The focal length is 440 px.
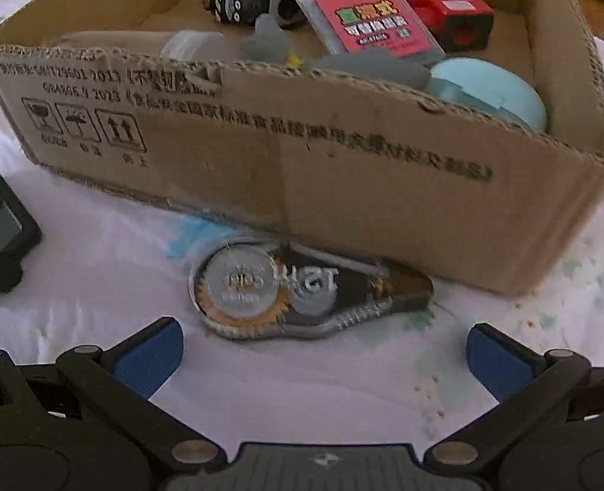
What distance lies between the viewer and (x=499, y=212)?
120 millimetres

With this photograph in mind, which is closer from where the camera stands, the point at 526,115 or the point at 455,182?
the point at 455,182

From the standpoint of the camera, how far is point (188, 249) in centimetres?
17.4

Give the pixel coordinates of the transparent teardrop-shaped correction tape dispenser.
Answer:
(306, 290)

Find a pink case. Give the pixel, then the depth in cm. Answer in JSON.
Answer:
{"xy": [359, 6], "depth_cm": 20.3}

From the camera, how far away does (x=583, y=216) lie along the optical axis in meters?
0.109

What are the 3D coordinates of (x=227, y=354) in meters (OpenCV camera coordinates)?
(-0.026, 0.038, 0.151)

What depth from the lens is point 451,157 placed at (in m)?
0.110

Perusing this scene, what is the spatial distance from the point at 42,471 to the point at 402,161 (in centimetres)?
10.9

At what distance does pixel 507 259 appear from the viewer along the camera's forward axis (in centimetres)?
13.5

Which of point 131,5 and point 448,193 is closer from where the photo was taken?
point 448,193

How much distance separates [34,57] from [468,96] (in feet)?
0.568

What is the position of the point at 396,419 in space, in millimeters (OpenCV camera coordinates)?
(30, 58, 136)

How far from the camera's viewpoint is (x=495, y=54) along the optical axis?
22.9cm

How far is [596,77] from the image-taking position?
0.119 metres

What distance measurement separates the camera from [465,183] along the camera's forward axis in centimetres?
11.6

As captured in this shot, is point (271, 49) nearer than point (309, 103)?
No

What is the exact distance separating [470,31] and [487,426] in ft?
0.735

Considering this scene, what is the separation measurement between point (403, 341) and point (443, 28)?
168mm
